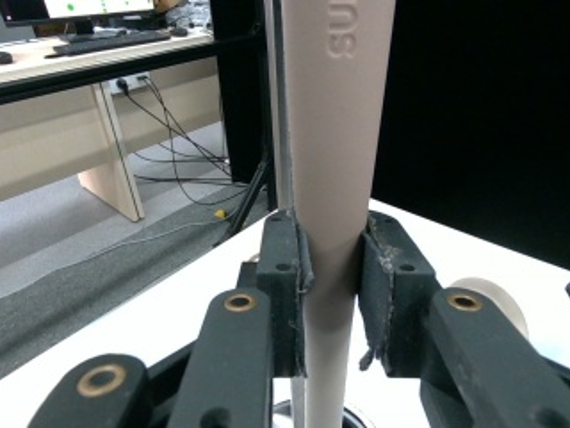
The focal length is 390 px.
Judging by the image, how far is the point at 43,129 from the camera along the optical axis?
1.395m

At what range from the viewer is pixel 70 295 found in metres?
1.449

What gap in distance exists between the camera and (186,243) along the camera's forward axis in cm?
168.4

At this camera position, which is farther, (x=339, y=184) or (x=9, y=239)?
(x=9, y=239)

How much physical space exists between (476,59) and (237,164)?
0.993m

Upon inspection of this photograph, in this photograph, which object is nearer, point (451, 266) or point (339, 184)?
point (339, 184)

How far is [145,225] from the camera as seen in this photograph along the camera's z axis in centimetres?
180.2

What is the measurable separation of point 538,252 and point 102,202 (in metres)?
1.917

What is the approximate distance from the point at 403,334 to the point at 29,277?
1801 mm

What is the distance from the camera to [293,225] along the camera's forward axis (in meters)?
0.096

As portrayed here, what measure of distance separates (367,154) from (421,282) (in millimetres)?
28

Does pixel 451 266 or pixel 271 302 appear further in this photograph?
pixel 451 266

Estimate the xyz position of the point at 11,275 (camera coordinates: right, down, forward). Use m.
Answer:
(-1.086, 0.245, 1.560)

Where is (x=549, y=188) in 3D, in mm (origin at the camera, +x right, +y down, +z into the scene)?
(758, -74, 1077)

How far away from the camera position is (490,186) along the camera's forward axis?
118.5 cm

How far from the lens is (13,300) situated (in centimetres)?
143.8

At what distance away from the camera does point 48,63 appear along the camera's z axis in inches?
50.85

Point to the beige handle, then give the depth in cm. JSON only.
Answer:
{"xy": [333, 179], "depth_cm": 8.2}
